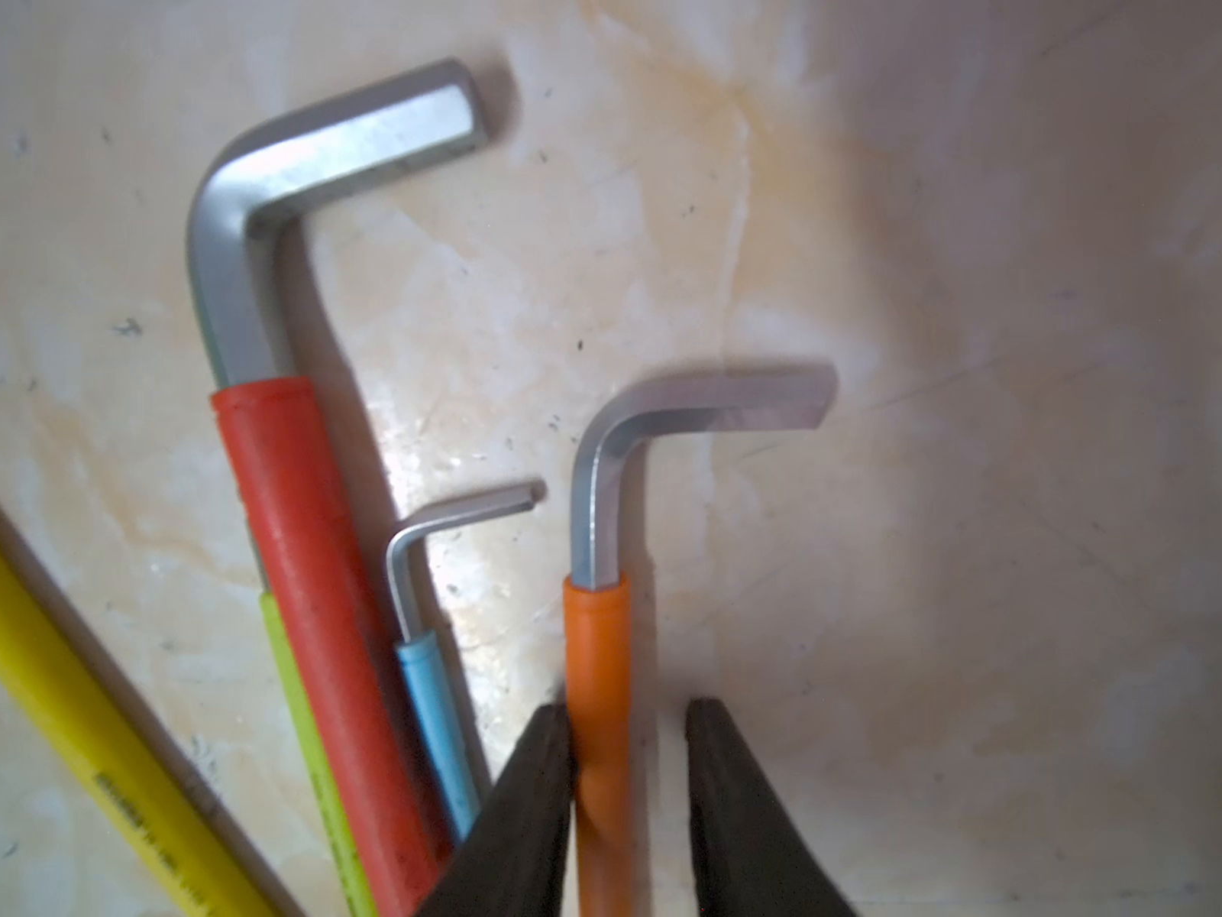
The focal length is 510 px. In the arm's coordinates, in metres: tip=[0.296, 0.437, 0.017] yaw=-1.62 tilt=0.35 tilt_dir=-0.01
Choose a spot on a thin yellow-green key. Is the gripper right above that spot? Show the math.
Thin yellow-green key: pixel (310, 763)
Spot straight below the gripper: (624, 745)
Offset right in the picture: about -0.057 m
Offset up in the picture: about -0.002 m
Picture right, in the arm's axes = (cos(yaw), sin(yaw)) = (cos(-1.62), sin(-1.62)) = (-0.049, -0.999)
Picture up, in the arm's axes = (-sin(yaw), cos(yaw)) = (0.999, -0.049)
Move = offset right * picture right + offset up * picture up = -0.057 * (-0.049, -0.999) + (-0.002) * (0.999, -0.049) = (0.001, 0.057) m
Goal = tip + move = (0.296, 0.437) + (0.001, 0.057) = (0.297, 0.494) m
Distance to move = sqrt(0.001^2 + 0.057^2) = 0.057 m
Lined up (within 0.02 m)? 0.057 >= 0.02, so no
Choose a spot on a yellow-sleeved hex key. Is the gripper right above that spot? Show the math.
Yellow-sleeved hex key: pixel (29, 650)
Spot straight below the gripper: (624, 745)
Offset right in the picture: about -0.109 m
Offset up in the picture: about 0.017 m
Picture right, in the arm's axes = (cos(yaw), sin(yaw)) = (cos(-1.62), sin(-1.62)) = (-0.049, -0.999)
Picture up, in the arm's axes = (-sin(yaw), cos(yaw)) = (0.999, -0.049)
Move = offset right * picture right + offset up * picture up = -0.109 * (-0.049, -0.999) + 0.017 * (0.999, -0.049) = (0.022, 0.108) m
Goal = tip + move = (0.296, 0.437) + (0.022, 0.108) = (0.318, 0.545) m
Distance to move = sqrt(0.022^2 + 0.108^2) = 0.110 m
Lined up (within 0.02 m)? 0.110 >= 0.02, so no
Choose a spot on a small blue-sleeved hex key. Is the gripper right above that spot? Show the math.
Small blue-sleeved hex key: pixel (432, 707)
Spot straight below the gripper: (624, 745)
Offset right in the picture: about -0.034 m
Offset up in the picture: about 0.008 m
Picture right, in the arm's axes = (cos(yaw), sin(yaw)) = (cos(-1.62), sin(-1.62)) = (-0.049, -0.999)
Picture up, in the arm's axes = (-sin(yaw), cos(yaw)) = (0.999, -0.049)
Move = offset right * picture right + offset up * picture up = -0.034 * (-0.049, -0.999) + 0.008 * (0.999, -0.049) = (0.010, 0.034) m
Goal = tip + move = (0.296, 0.437) + (0.010, 0.034) = (0.306, 0.471) m
Distance to move = sqrt(0.010^2 + 0.034^2) = 0.035 m
Lined up (within 0.02 m)? 0.035 >= 0.02, so no
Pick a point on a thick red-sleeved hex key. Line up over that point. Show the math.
Thick red-sleeved hex key: pixel (305, 557)
Spot straight below the gripper: (624, 745)
Offset right in the picture: about -0.052 m
Offset up in the picture: about 0.035 m
Picture right, in the arm's axes = (cos(yaw), sin(yaw)) = (cos(-1.62), sin(-1.62)) = (-0.049, -0.999)
Picture up, in the arm's axes = (-sin(yaw), cos(yaw)) = (0.999, -0.049)
Move = offset right * picture right + offset up * picture up = -0.052 * (-0.049, -0.999) + 0.035 * (0.999, -0.049) = (0.038, 0.050) m
Goal = tip + move = (0.296, 0.437) + (0.038, 0.050) = (0.334, 0.487) m
Distance to move = sqrt(0.038^2 + 0.050^2) = 0.063 m
Lined up already (within 0.02 m)? 0.063 >= 0.02, so no
